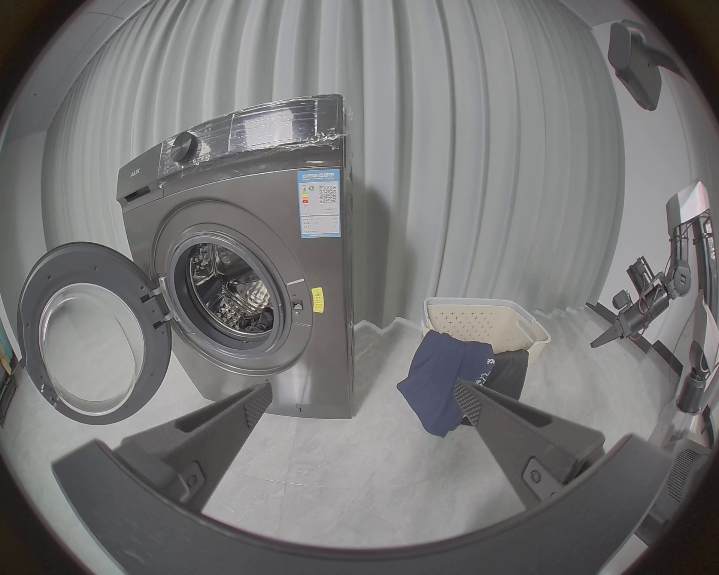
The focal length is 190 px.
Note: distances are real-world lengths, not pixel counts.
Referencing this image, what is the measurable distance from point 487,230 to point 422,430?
959 mm

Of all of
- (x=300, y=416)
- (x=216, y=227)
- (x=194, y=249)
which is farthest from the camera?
(x=300, y=416)

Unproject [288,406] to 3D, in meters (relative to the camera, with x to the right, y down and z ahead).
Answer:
(-0.226, 0.381, 0.540)

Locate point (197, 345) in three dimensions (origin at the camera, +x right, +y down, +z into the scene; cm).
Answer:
(-47.0, 17.0, 45.2)

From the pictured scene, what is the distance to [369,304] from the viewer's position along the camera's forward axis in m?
1.03

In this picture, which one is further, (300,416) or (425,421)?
(300,416)

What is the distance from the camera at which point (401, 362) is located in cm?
83.4

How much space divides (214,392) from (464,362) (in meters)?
0.80

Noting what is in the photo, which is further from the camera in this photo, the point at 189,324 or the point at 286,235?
the point at 189,324

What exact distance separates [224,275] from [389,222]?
710 mm

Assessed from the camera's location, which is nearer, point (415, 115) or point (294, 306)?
point (294, 306)

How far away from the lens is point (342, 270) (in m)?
0.35

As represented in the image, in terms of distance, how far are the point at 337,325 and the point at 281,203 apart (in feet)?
0.84

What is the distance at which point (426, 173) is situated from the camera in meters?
0.76

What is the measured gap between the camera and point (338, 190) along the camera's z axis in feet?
0.94

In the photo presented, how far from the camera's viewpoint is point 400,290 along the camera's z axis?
3.299ft

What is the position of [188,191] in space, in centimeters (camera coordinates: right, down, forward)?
(-32.1, -18.1, 27.0)

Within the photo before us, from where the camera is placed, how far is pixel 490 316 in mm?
647

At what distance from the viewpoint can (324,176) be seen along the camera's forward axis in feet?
0.90

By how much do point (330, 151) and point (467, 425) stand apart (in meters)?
0.85

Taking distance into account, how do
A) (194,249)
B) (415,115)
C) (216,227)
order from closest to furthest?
(216,227)
(194,249)
(415,115)

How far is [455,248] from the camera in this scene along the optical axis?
906 millimetres

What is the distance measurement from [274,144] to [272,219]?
123 millimetres
